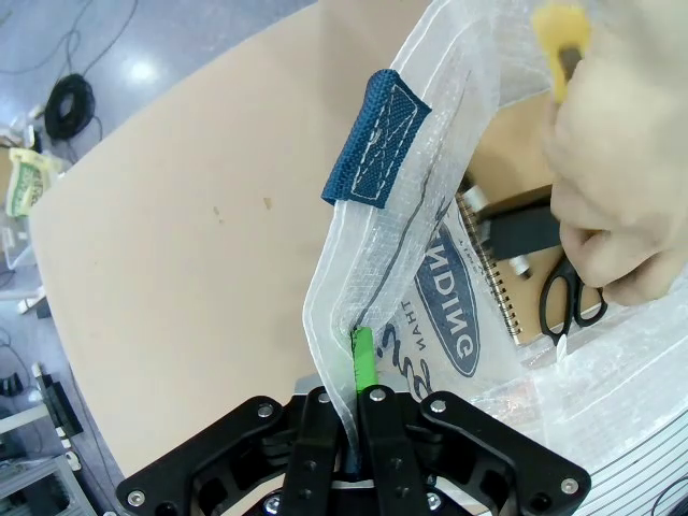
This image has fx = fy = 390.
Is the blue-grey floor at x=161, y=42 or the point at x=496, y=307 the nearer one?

point at x=496, y=307

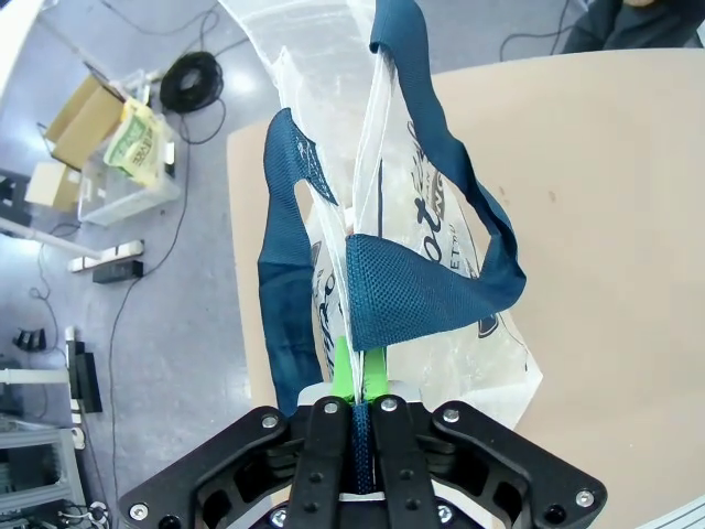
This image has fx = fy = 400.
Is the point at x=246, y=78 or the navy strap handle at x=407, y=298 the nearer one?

navy strap handle at x=407, y=298

